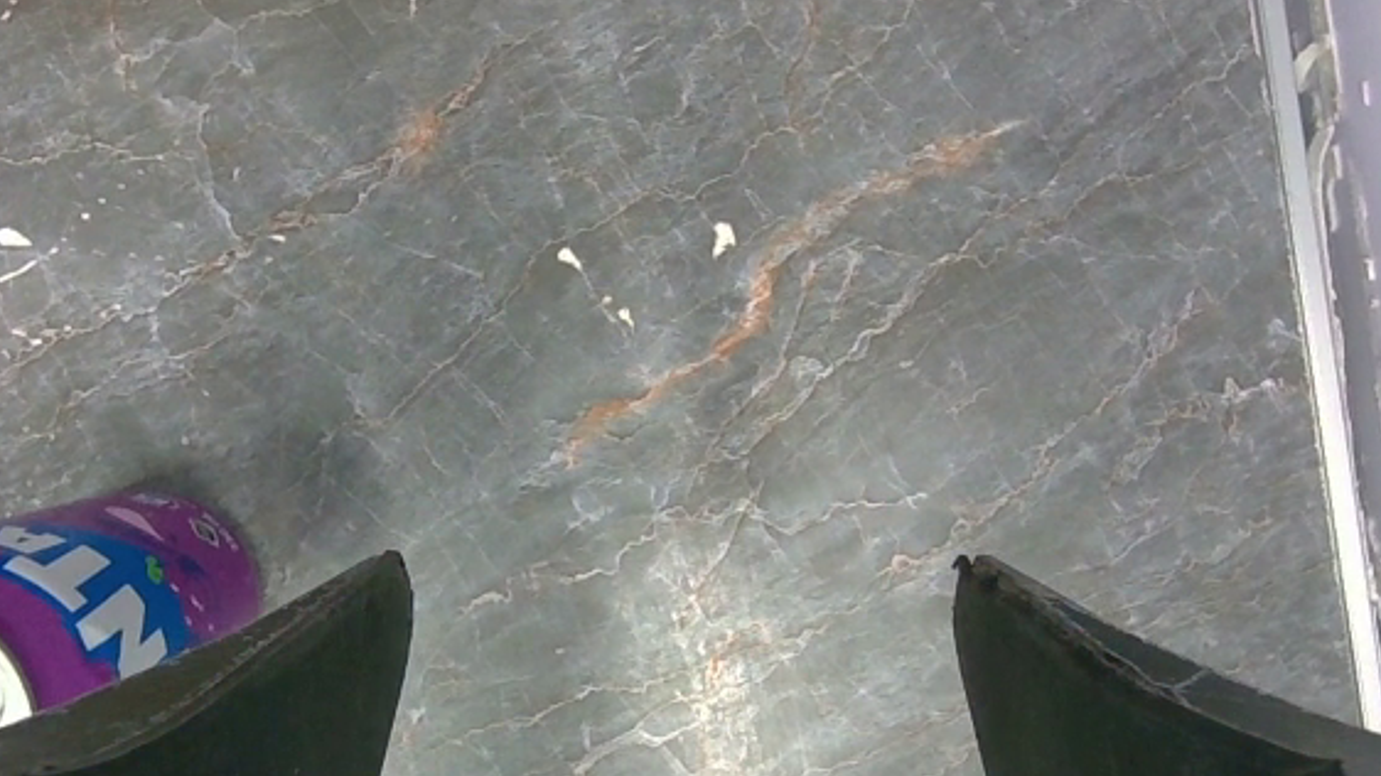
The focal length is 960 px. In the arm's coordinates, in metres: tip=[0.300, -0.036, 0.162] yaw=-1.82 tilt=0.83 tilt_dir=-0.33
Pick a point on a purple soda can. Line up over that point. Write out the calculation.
Purple soda can: at (33, 610)
Going straight down, the gripper lands at: (637, 504)
Error right in the picture ~ -0.122 m
Error up in the picture ~ -0.010 m
Picture right, in the arm's axes = (cos(yaw), sin(yaw)) = (cos(-1.82), sin(-1.82)) = (-0.247, -0.969)
Picture up, in the arm's axes = (-sin(yaw), cos(yaw)) = (0.969, -0.247)
Move = error right * picture right + error up * picture up = -0.122 * (-0.247, -0.969) + (-0.010) * (0.969, -0.247) = (0.020, 0.121) m
New position = tip + move = (0.300, -0.036) + (0.020, 0.121) = (0.320, 0.085) m
Distance to move = sqrt(0.020**2 + 0.121**2) = 0.123 m
Lined up to begin with (within 0.02 m)? 0.123 >= 0.02, so no
